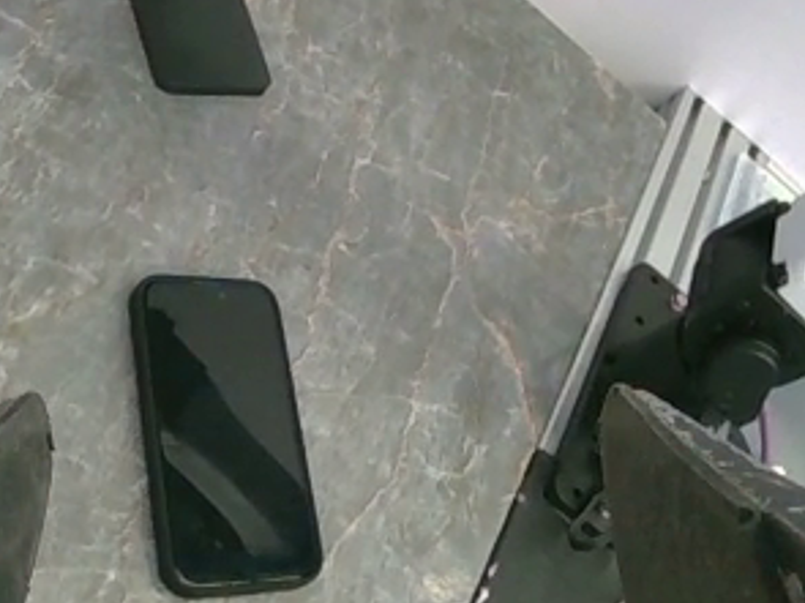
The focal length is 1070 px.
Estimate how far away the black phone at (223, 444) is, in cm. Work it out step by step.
True size ≈ 14.9 cm
Opposite edges: (200, 278), (245, 591)
Size in the image = √((245 − 200)² + (591 − 278)²) = 316 px
Distance = focal length × true size / size in the image = 1070 × 14.9 / 316 = 50.5 cm
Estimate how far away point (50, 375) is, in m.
0.47
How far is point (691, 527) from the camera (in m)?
0.11
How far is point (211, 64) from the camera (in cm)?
59.6
